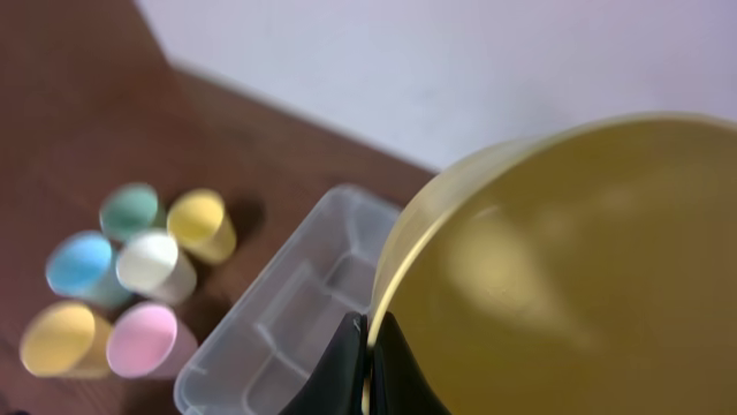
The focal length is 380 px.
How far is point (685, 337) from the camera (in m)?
0.14
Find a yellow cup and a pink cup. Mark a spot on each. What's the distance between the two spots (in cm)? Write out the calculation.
Yellow cup: pixel (67, 332), depth ≈ 43.9 cm
Pink cup: pixel (152, 344), depth ≈ 43.4 cm
Offset in the image plane ≈ 10.5 cm
Depth offset = 43.9 − 43.4 = 0.5 cm
Distance = √(offset in the image plane² + depth offset²) = √(10.5² + 0.5²) = 10.5 cm
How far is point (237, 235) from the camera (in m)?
0.57
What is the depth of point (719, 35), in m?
0.29
